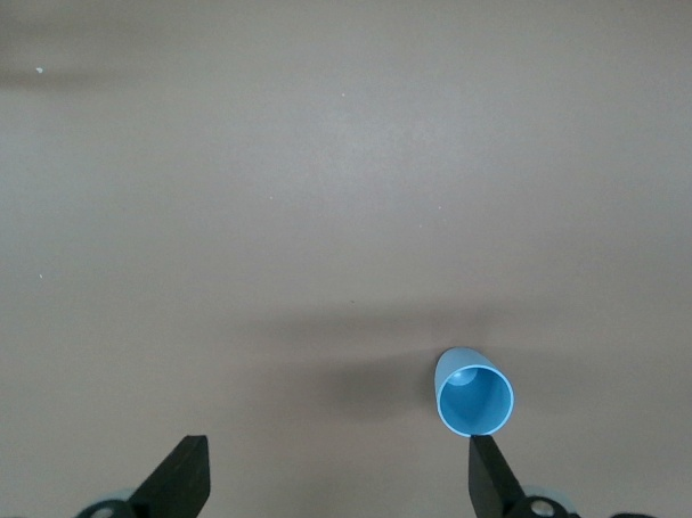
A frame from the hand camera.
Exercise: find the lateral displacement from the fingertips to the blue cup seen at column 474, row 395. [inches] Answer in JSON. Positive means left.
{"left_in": -5.4}

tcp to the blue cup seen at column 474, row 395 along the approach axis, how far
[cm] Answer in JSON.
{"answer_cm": 35.5}

